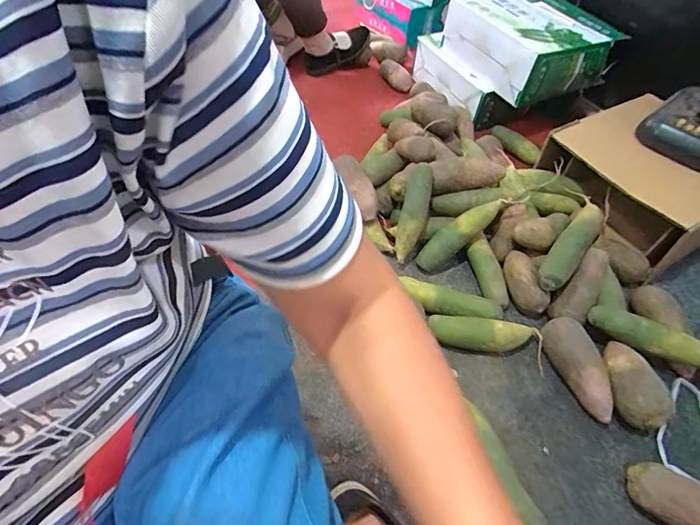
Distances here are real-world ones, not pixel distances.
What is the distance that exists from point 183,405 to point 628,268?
85.9 centimetres

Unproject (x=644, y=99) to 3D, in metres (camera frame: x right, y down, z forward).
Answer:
(0.692, -0.383, 0.952)

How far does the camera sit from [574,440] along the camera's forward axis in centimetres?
64.4

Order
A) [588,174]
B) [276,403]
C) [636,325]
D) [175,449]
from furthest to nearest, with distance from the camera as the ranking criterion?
[588,174]
[636,325]
[276,403]
[175,449]

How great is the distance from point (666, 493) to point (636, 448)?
0.331ft

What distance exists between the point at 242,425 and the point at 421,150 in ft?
2.53

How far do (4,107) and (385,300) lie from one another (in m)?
0.19

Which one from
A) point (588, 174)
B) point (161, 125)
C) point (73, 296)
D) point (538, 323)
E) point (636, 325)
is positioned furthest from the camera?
point (588, 174)

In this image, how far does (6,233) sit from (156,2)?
0.10 metres

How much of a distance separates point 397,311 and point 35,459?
0.671 ft

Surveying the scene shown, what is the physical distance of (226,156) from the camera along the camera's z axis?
176mm

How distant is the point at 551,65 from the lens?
1.00 meters

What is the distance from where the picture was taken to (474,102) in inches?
45.25

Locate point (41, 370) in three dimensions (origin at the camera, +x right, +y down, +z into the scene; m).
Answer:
(-0.141, 0.049, 0.185)

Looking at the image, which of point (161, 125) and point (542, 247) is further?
point (542, 247)

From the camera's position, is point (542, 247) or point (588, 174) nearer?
point (542, 247)

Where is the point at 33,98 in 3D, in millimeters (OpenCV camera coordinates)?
(-102, -53, 131)

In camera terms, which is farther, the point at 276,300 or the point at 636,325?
the point at 636,325

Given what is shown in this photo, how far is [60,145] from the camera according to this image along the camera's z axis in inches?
5.66

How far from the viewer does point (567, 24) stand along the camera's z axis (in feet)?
3.41

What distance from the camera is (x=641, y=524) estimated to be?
580 millimetres

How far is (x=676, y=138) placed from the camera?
32.82 inches

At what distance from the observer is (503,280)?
80.8 cm
